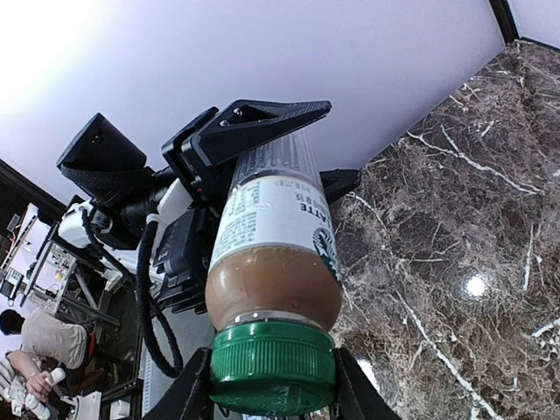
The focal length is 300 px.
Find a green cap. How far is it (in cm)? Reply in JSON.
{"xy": [273, 367], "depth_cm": 7.2}
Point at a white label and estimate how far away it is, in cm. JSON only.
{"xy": [275, 210], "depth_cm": 11.6}
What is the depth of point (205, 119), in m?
0.195
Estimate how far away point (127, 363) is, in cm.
233.9
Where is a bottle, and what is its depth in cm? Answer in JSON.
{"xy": [275, 290], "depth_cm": 9.2}
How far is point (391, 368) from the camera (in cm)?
31.6
